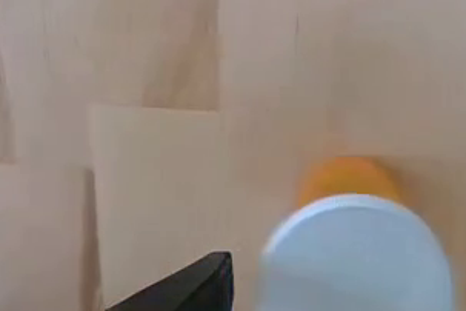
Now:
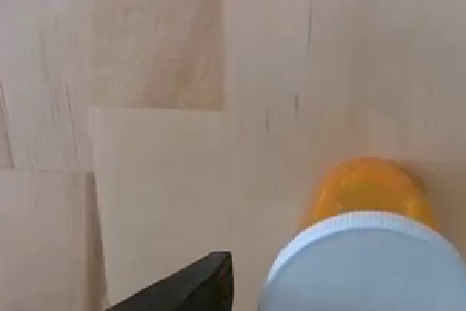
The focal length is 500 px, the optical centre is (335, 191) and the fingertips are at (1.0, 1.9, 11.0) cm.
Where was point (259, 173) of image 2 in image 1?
[249, 169]
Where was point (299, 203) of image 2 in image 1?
[285, 198]
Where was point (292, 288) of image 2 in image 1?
[287, 262]
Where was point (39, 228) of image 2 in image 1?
[36, 222]
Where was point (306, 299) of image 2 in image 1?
[299, 272]
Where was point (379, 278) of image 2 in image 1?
[363, 251]
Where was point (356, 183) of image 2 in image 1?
[338, 177]
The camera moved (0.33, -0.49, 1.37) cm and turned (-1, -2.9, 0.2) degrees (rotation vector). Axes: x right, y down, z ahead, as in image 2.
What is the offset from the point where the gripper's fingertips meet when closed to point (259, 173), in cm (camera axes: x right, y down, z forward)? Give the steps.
In image 1: (249, 169)
Lens distortion: small
Without the rotation = (249, 169) rotated by (1, 2.9, -0.2) degrees = (275, 161)
Shift in x = 275 − 259 = 16 px
Pixels from centre = 275 − 335 = -60 px
Depth = (focal length × move right − pixels from centre × move ahead) ÷ shift = (500 × 0.33 − (-60) × 1.37) ÷ 16 = (165 − (-82.2)) ÷ 16 = 247.2 ÷ 16 = 15.4 cm
Right of the camera = (x − centre x) × depth ÷ focal length = (259 − 335) × 15.4 ÷ 500 = -2.3 cm
Down from the camera = (y − centre y) × depth ÷ focal length = (173 − 191) × 15.4 ÷ 500 = -0.6 cm
From the fingertips = (right, down, depth) − fingertips = (-2.3, -0.6, 15.4) − (1.0, 1.9, 11.0) = (-3.3, -2.5, 4.4) cm
Between the fingers? no
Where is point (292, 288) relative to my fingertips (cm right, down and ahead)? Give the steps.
In image 1: (287, 262)
Lens distortion: small
Without the rotation = (287, 262) rotated by (1, 2.9, -0.2) degrees = (313, 253)
Shift in y = 253 − 288 = -35 px
Pixels from centre = 253 − 191 = 62 px
Depth = (focal length × move down − pixels from centre × move ahead) ÷ shift = (500 × (-0.49) − 62 × 1.37) ÷ (-35) = (-245 − 84.94) ÷ (-35) = -329.94 ÷ (-35) = 9.4 cm
Right of the camera = (x − centre x) × depth ÷ focal length = (292 − 335) × 9.4 ÷ 500 = -0.8 cm
Down from the camera = (y − centre y) × depth ÷ focal length = (288 − 191) × 9.4 ÷ 500 = 1.8 cm
From the fingertips = (right, down, depth) − fingertips = (-0.8, 1.8, 9.4) − (1.0, 1.9, 11.0) = (-1.8, -0.1, -1.6) cm
Between the fingers? yes
